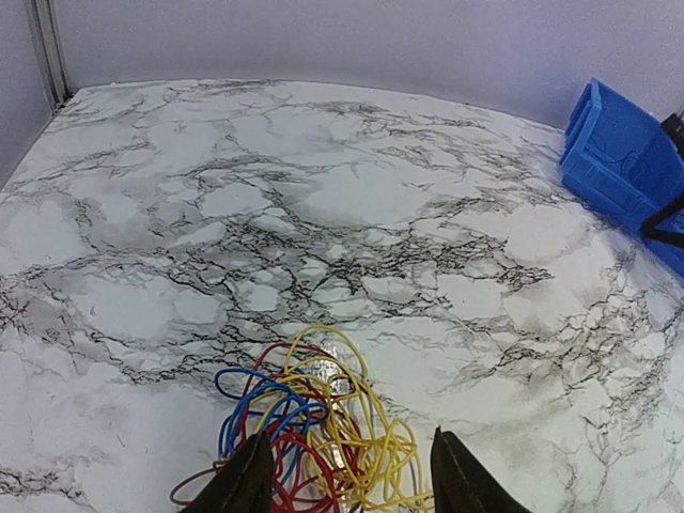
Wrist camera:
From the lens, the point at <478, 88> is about 50.2cm away.
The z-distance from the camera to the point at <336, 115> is 39.5cm.
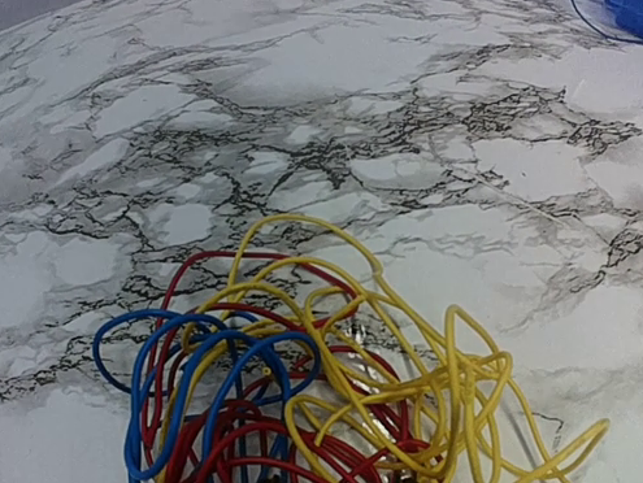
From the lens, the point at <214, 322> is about 12.2cm away.
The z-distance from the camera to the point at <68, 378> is 13.0cm.
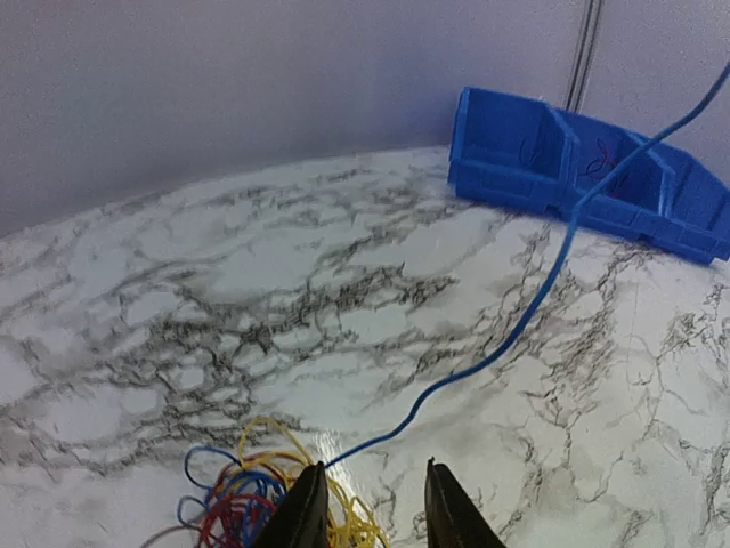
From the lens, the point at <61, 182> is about 41.7cm away.
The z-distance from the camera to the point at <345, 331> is 31.1cm.
